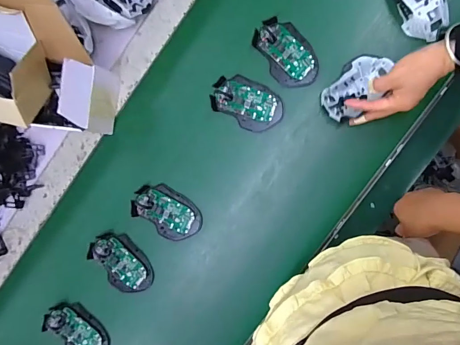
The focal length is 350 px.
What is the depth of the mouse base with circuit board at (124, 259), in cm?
57.9
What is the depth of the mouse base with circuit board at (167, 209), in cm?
57.1
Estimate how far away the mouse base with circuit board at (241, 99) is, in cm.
54.9
